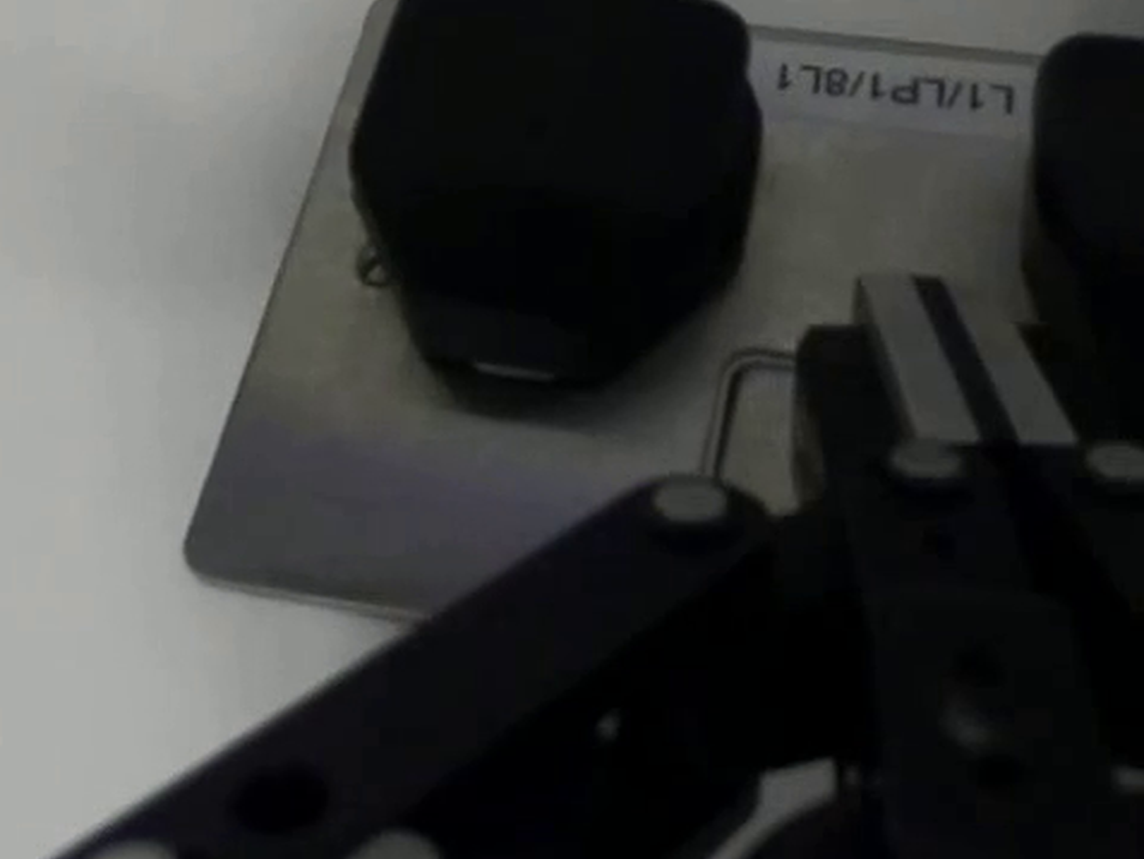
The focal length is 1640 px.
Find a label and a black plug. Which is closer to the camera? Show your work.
Label: at (850, 85), depth ~ 21.6 cm
Black plug: at (562, 109), depth ~ 18.9 cm
Comparison: 18.9 < 21.6
Answer: black plug
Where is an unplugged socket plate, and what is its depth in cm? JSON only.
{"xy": [392, 481], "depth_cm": 19.0}
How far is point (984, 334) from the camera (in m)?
0.154
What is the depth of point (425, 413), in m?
0.195
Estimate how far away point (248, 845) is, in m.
0.087
